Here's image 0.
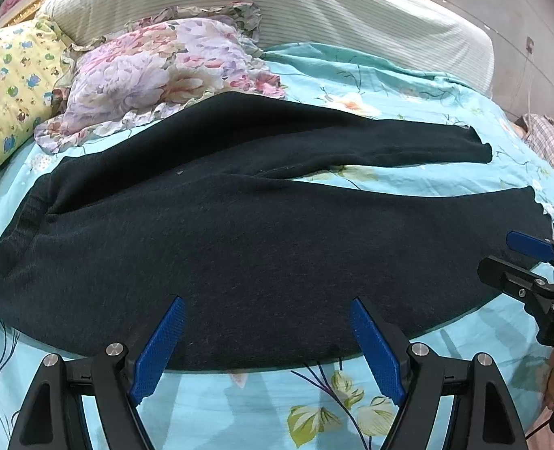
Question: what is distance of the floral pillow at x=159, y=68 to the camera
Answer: approximately 32.8cm

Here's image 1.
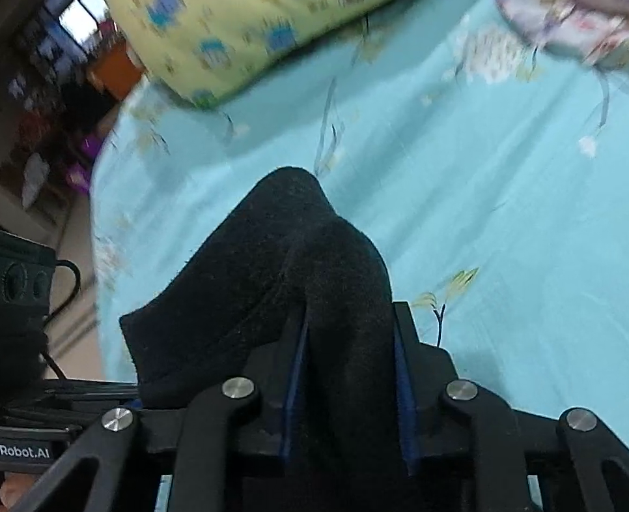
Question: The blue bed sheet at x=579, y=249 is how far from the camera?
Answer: approximately 15.6cm

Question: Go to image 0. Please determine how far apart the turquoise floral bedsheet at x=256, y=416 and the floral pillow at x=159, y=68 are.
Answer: approximately 47.1cm

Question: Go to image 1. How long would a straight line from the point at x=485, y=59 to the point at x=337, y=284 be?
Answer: approximately 20.9cm

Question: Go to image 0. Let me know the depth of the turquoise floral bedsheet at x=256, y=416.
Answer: approximately 10.8cm

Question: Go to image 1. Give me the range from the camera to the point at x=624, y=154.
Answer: approximately 15.5cm

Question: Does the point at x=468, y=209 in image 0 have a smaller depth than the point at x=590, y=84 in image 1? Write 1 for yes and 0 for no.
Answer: 0

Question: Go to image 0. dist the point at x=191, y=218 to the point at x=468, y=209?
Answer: approximately 28.1cm

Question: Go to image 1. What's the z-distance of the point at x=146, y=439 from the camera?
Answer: approximately 7.4cm

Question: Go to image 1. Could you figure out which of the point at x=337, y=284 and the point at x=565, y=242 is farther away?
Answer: the point at x=565, y=242

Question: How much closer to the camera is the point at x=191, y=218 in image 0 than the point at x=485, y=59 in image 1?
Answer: 3.8cm

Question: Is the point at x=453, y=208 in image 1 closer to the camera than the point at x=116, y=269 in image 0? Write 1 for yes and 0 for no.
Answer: 0

